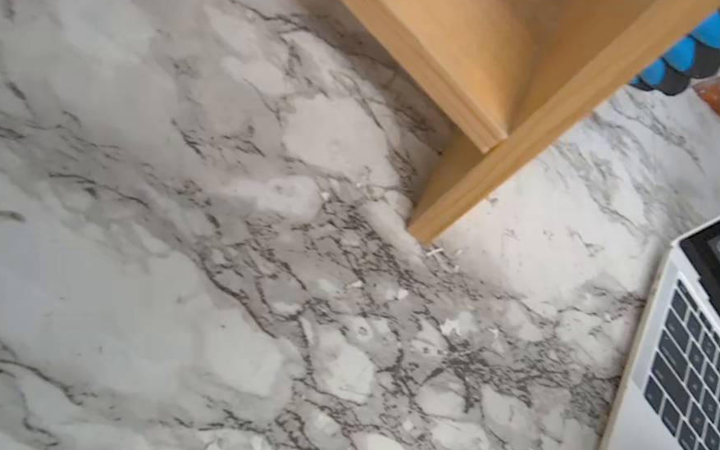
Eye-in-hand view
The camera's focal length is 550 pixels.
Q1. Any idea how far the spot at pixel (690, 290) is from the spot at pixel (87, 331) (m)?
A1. 0.372

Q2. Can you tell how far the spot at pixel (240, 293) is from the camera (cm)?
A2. 20.8

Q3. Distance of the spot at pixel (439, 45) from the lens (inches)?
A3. 7.5

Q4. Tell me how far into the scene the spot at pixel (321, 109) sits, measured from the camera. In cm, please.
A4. 25.7

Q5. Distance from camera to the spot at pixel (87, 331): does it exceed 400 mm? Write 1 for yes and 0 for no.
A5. 0

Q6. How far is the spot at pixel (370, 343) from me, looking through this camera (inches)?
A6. 9.1

